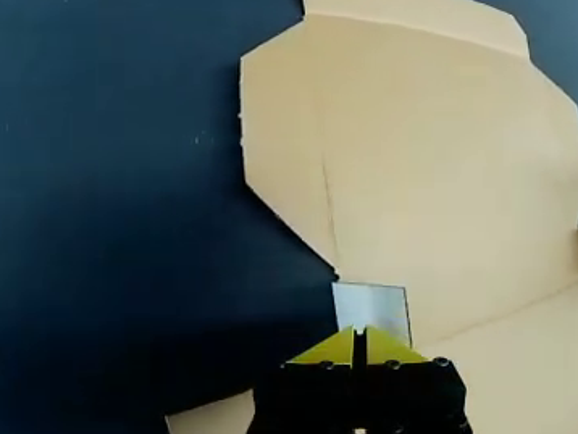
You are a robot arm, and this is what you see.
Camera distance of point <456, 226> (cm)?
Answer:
I'd estimate 15.7 centimetres.
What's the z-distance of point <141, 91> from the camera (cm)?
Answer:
Approximately 14.3 centimetres.
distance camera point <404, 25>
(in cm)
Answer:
It's about 17.5 centimetres away.
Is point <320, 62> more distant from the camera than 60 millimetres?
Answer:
Yep
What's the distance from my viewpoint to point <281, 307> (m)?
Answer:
Close to 0.138 metres.
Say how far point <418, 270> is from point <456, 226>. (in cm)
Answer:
About 3.2 centimetres, straight-line.
